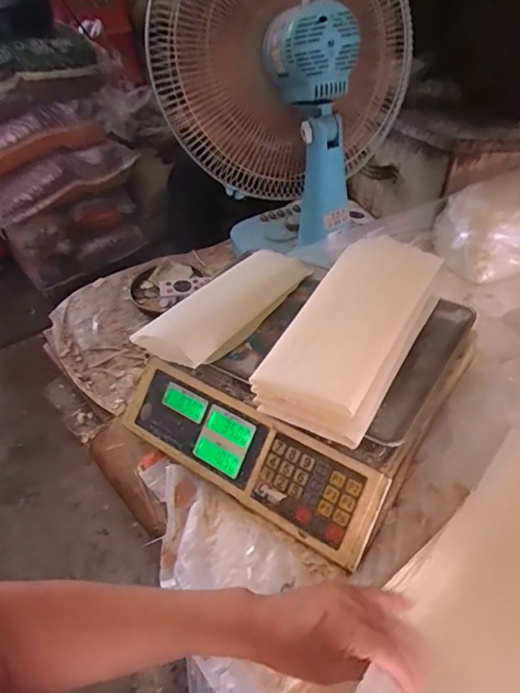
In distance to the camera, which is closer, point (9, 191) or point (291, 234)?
point (291, 234)

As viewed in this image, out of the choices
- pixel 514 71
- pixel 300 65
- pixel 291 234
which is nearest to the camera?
pixel 300 65

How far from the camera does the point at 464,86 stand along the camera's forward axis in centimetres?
130.8

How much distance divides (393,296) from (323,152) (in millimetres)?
318

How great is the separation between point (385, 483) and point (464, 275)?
0.445 metres

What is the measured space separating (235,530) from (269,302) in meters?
0.274

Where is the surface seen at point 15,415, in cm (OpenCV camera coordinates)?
(-64.0, 18.0, 124.0)

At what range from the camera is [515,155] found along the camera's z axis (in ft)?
2.600

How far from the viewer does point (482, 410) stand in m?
0.554

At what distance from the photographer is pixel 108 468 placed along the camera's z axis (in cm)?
62.7

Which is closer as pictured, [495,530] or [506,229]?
[495,530]

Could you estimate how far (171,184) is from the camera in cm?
158.6

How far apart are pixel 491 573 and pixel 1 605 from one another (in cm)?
40.9

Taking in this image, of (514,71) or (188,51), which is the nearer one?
(188,51)

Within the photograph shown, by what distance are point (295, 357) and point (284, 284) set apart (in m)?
0.206

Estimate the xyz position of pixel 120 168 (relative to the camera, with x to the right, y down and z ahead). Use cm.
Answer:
(-44.5, -56.9, 151.1)

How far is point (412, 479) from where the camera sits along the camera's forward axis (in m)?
0.522

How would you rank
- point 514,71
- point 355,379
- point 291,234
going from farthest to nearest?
1. point 514,71
2. point 291,234
3. point 355,379

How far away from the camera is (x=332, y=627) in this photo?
337 mm

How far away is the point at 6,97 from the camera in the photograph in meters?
1.142

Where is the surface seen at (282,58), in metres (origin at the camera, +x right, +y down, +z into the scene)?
(0.030, -0.383, 0.631)

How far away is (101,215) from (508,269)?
1.278 metres

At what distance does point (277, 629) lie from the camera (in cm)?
34.9
